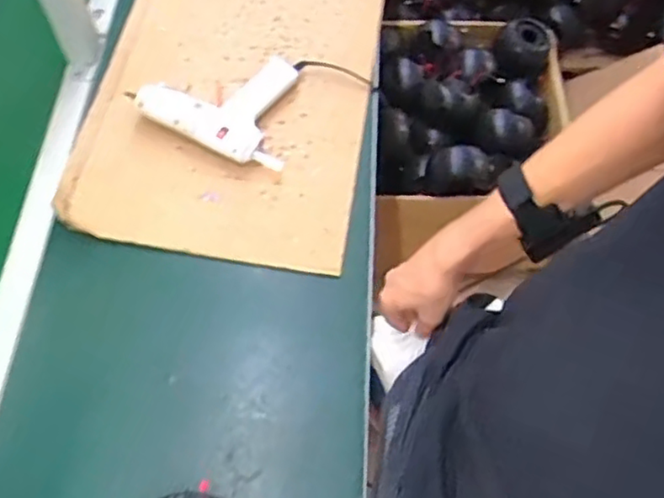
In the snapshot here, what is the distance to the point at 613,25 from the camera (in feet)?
5.470

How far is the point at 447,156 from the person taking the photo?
1276 millimetres

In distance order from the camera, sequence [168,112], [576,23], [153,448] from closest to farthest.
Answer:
[153,448], [168,112], [576,23]

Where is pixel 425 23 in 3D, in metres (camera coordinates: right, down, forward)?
(0.211, -0.513, 1.472)

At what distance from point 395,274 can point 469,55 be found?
95.6 cm

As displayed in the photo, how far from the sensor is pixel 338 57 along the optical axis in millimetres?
906

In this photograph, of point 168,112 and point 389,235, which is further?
point 389,235

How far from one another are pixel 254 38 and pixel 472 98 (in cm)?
60.6

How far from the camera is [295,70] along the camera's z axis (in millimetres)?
867

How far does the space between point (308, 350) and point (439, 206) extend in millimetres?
677

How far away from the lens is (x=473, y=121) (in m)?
1.386

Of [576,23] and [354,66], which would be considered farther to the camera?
[576,23]

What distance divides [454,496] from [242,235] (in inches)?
16.83

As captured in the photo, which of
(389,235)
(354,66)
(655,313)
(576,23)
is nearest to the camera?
(655,313)

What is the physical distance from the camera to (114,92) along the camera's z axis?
2.795 ft

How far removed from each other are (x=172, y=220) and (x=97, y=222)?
3.52 inches

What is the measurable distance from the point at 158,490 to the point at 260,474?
10.5 cm

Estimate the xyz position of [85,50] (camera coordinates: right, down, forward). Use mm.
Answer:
(-339, -274, 858)

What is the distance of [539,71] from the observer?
146.2 centimetres

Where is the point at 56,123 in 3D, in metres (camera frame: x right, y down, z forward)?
(-0.378, -0.173, 0.853)

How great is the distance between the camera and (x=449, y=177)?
1292mm

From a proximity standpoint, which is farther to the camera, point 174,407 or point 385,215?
point 385,215

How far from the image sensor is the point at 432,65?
58.49 inches
